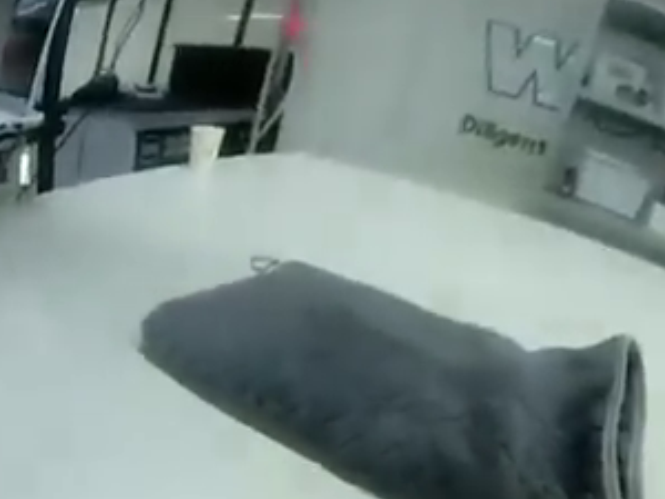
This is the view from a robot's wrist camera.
1. Ranking the spot at pixel (220, 329) and the spot at pixel (599, 202) by distance from the camera, which comes out farther?
spot at pixel (599, 202)
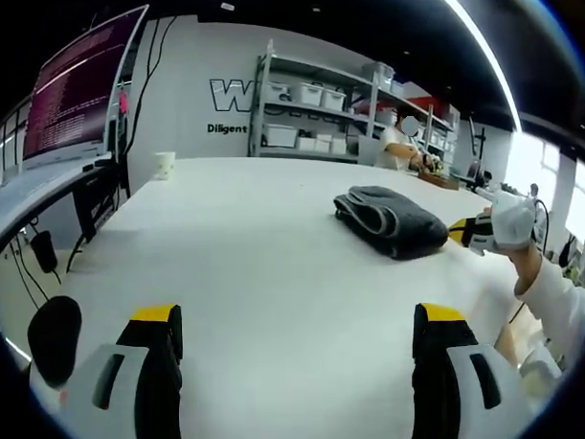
2. Ranking the spot at pixel (168, 188) and the spot at pixel (173, 262) by distance from the camera, which comes out farther?
spot at pixel (168, 188)
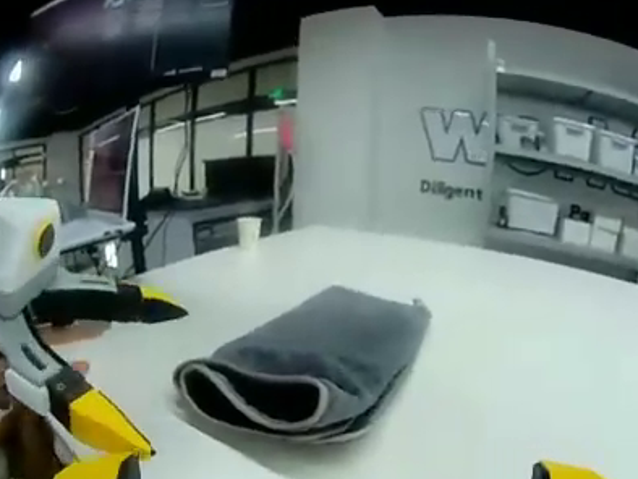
3. Ranking the spot at pixel (324, 449) and the spot at pixel (162, 130) by distance from the camera, which comes out farther?
spot at pixel (162, 130)
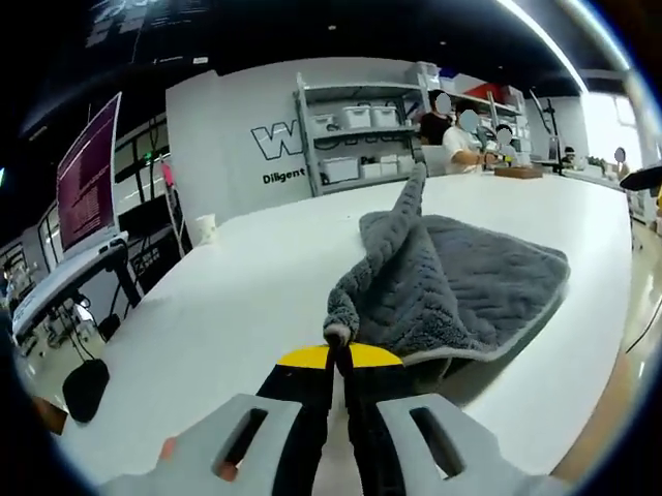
4. Ranking the spot at pixel (482, 394) and the spot at pixel (174, 374) by distance from the camera, which comes out farther?
spot at pixel (174, 374)
